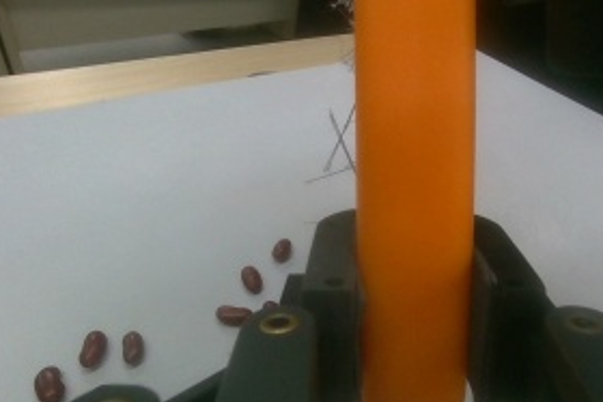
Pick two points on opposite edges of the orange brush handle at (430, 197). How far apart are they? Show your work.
Real size ~ 2.1 cm
Endpoints: (358, 197), (472, 197)
Apparent size = 472 - 358 = 114 px
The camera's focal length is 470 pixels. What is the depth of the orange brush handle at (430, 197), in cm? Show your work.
Distance = focal length * real size / apparent size = 470 * 2.1 / 114 = 8.7 cm
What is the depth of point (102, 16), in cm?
126.5
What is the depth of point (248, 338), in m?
0.07
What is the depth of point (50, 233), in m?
0.23
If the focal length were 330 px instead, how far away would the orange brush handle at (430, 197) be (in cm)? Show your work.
Distance = focal length * real size / apparent size = 330 * 2.1 / 114 = 6.1 cm
